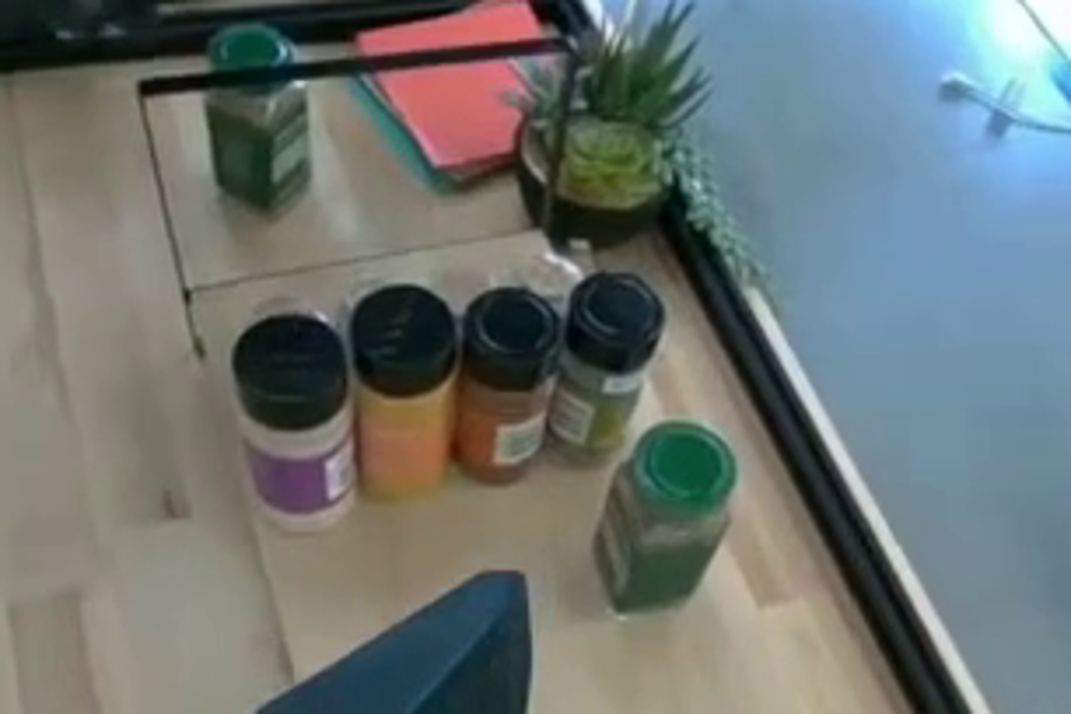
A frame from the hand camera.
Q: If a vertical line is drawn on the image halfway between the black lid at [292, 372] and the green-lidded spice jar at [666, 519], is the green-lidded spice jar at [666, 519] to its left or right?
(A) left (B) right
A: (B)
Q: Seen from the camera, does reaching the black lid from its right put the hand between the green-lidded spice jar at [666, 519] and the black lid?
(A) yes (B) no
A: (A)
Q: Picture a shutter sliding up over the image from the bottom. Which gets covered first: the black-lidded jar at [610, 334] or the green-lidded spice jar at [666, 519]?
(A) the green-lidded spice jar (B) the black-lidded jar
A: (A)
